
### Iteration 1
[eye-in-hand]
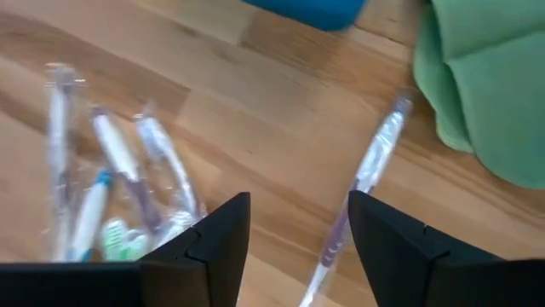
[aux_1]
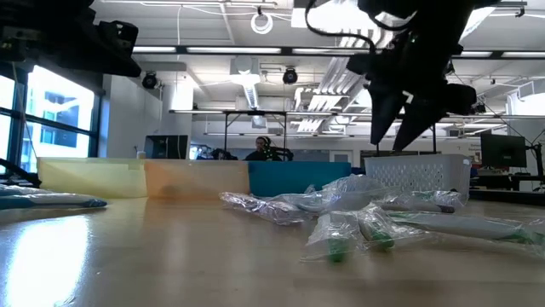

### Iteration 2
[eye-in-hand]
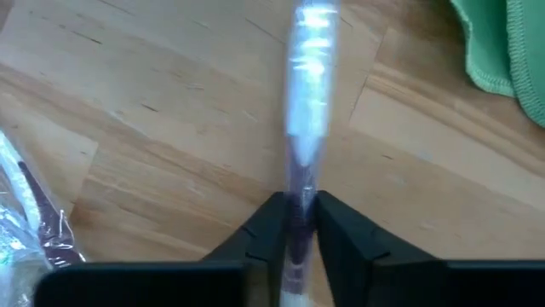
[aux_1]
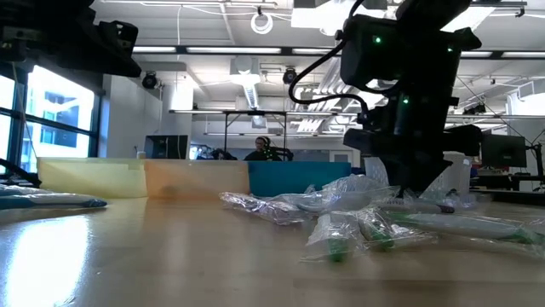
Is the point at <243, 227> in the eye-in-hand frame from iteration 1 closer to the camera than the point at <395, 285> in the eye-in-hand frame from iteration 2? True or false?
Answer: false
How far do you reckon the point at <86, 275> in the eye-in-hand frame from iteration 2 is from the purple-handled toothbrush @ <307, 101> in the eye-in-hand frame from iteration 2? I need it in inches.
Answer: 3.1 inches
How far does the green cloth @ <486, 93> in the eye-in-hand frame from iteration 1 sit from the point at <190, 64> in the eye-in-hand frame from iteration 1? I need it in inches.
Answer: 7.5 inches
